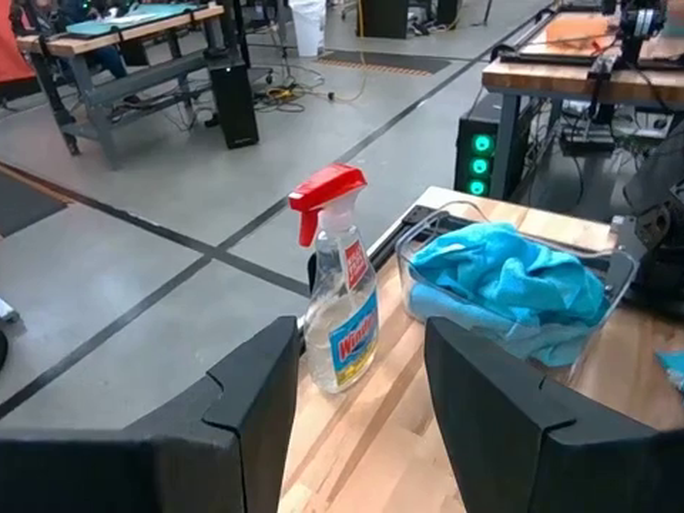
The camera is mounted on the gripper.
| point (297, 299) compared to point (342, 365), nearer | Point (342, 365). |
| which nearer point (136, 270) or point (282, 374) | Point (282, 374). |
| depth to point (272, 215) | 9 feet. |
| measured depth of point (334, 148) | 11 feet. |
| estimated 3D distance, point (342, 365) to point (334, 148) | 10 feet. |
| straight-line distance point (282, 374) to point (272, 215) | 8 feet. |
